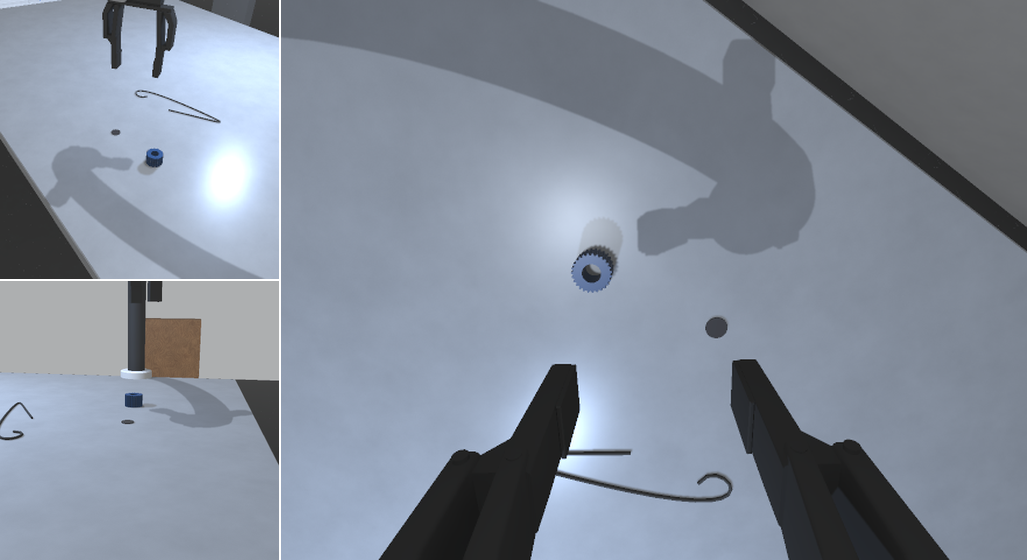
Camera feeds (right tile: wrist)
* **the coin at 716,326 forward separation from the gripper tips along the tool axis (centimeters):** 20
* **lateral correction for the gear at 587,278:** left
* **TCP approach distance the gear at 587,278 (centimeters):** 18
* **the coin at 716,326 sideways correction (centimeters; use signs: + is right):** 6
